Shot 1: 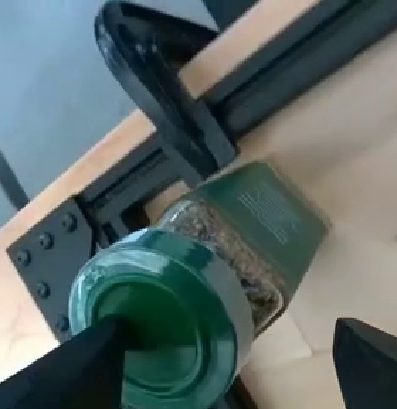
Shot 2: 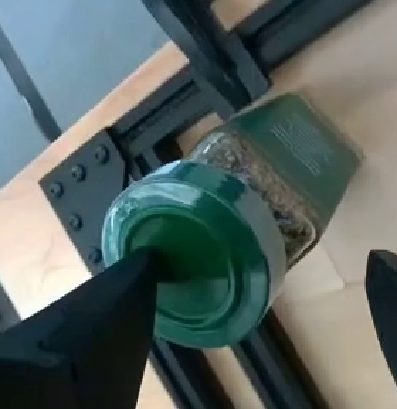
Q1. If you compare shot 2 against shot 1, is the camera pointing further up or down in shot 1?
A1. up

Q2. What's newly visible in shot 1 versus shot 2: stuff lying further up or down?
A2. up

